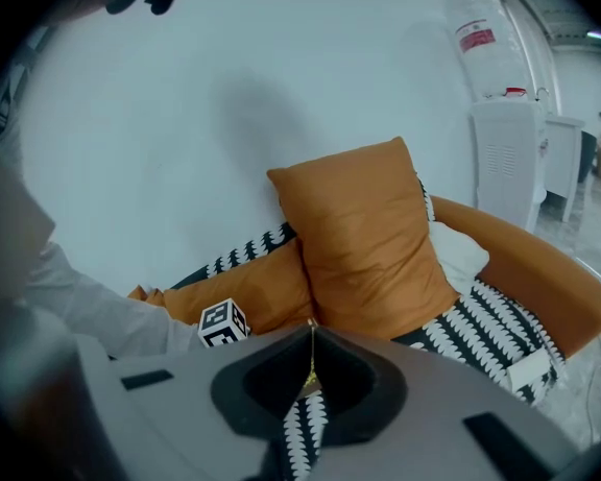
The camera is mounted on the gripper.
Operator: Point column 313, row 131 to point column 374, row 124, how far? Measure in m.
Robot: 0.200 meters
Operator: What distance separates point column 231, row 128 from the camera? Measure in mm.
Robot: 391 millimeters
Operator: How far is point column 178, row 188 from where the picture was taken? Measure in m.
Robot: 0.443 meters
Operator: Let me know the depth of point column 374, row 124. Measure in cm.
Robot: 41.2 centimeters
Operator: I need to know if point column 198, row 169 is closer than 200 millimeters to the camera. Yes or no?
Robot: no
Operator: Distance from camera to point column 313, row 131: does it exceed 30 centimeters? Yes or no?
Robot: yes
